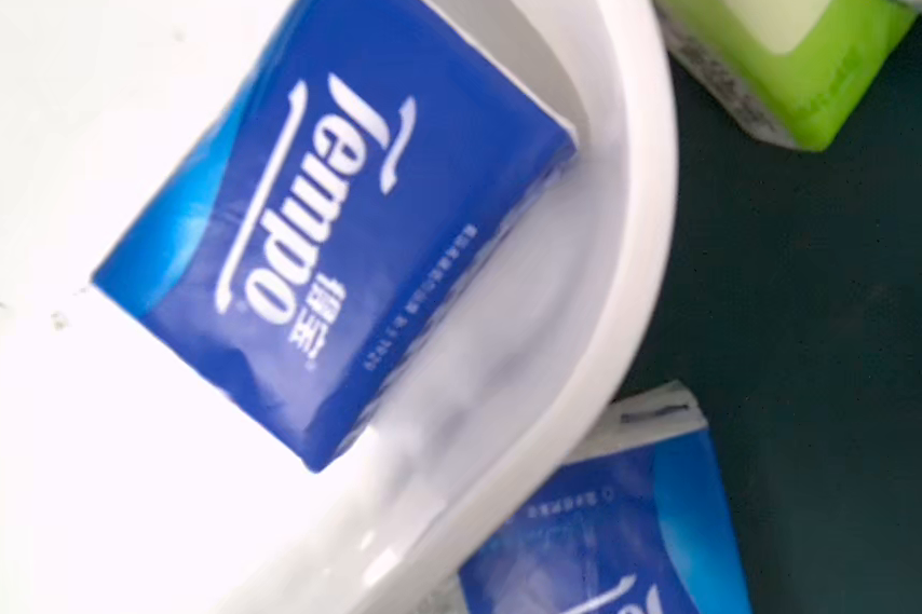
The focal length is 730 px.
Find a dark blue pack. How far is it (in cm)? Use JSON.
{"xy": [340, 198], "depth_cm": 10.7}
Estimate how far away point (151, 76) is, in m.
0.150
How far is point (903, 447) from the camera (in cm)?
16.0
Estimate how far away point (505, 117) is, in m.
0.104
